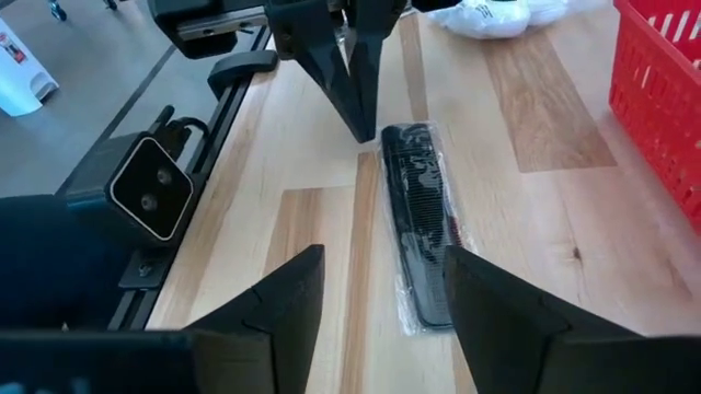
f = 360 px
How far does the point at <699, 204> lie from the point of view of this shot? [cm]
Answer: 14.1cm from the camera.
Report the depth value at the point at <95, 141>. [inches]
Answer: Its depth is about 72.8in.
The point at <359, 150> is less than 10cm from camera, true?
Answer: no
